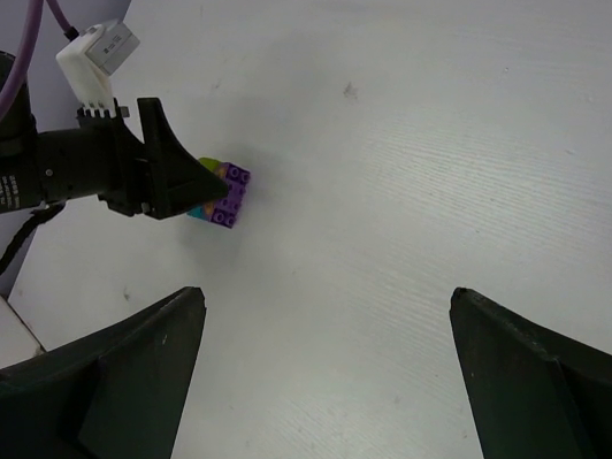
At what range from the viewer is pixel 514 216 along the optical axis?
316 mm

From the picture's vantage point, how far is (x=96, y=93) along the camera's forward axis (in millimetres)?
370

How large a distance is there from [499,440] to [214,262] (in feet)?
1.317

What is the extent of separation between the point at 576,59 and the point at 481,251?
0.504ft

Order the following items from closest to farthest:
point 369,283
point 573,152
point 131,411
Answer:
1. point 131,411
2. point 573,152
3. point 369,283

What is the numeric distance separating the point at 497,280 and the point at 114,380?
11.06 inches

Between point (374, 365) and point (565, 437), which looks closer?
point (565, 437)

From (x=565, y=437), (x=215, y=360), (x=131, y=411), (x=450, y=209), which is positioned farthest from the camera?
(x=215, y=360)

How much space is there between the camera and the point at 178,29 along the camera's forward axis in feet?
2.045

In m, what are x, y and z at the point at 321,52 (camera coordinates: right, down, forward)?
(0.016, -0.180, 0.460)

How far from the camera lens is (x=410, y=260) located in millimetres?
354

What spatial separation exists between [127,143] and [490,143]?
11.45 inches

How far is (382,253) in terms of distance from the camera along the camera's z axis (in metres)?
0.370

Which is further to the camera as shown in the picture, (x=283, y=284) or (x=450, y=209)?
(x=283, y=284)

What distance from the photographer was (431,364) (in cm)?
32.6

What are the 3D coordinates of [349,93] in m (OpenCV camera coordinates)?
(0.041, -0.128, 0.428)

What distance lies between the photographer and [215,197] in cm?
44.0

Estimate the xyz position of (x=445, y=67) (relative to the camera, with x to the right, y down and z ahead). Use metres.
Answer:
(0.117, -0.136, 0.375)

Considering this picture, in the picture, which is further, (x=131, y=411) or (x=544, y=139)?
(x=544, y=139)

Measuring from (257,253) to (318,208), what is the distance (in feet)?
0.258

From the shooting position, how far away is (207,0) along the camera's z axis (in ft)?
1.973

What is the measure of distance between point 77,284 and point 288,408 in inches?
15.07

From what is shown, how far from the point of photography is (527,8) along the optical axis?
34.5 cm
